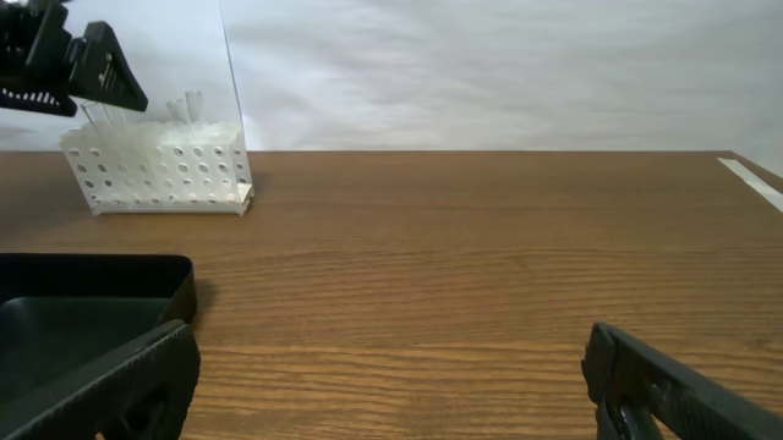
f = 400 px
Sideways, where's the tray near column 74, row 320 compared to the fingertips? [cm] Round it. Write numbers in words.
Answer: Twenty-six centimetres left.
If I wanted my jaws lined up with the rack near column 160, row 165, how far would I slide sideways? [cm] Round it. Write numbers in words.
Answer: Twenty-six centimetres left.
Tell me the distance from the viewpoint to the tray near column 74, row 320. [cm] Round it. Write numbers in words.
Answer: Thirty-three centimetres.
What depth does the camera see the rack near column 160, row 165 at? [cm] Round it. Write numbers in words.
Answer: Forty-four centimetres.
